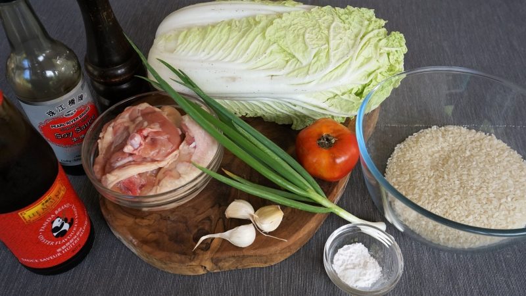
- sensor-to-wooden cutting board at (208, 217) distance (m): 0.663
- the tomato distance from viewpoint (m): 0.669
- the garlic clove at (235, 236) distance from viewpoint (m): 0.631
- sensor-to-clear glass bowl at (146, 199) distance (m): 0.632
